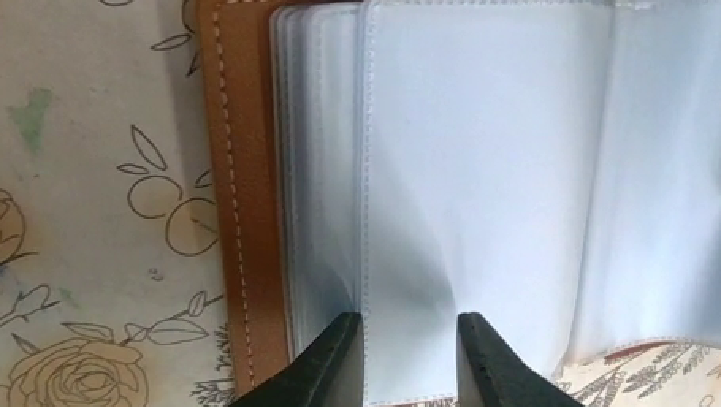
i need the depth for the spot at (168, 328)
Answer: Depth: 14.7 cm.
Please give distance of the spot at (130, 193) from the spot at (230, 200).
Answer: About 1.9 cm.
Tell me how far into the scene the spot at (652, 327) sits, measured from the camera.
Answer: The spot at (652, 327) sits about 18.1 cm away.
